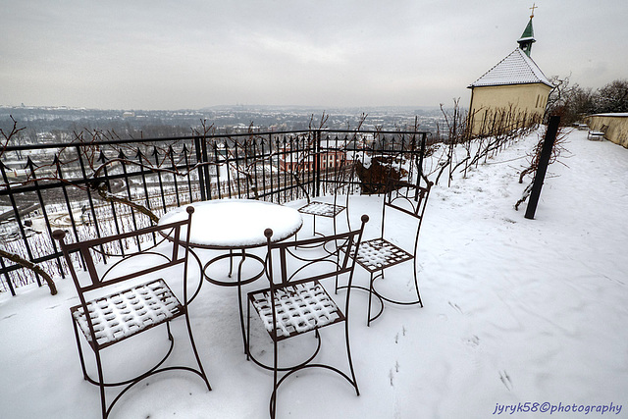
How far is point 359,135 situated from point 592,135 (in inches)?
760

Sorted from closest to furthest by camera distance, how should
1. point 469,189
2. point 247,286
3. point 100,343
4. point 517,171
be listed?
1. point 100,343
2. point 247,286
3. point 469,189
4. point 517,171

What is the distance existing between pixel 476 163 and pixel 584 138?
1604cm

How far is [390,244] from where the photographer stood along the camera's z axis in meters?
2.46

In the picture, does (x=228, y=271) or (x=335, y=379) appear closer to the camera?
(x=335, y=379)

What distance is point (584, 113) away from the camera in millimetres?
30234

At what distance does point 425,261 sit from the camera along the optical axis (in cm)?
313

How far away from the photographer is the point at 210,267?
2865mm

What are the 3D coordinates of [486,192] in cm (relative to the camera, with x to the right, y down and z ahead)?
(380, -37, 579)

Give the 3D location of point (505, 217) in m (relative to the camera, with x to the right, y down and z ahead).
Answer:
(3.32, 0.14, 4.53)

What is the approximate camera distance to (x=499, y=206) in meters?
5.00

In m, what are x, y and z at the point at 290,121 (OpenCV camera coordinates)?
(-1.51, -5.80, 17.20)

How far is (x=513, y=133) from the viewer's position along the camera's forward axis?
1259 centimetres

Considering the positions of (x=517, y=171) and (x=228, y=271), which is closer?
(x=228, y=271)

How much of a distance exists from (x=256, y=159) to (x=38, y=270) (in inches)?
113

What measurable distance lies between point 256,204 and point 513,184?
251 inches

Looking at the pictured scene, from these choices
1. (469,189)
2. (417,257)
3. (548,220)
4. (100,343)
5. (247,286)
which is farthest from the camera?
(469,189)

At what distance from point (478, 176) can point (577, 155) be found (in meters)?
7.23

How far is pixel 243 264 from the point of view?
2979 millimetres

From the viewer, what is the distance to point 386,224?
425 cm

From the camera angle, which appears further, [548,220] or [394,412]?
[548,220]

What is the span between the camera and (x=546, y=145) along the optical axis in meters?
3.88

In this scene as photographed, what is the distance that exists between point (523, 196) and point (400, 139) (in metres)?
2.39
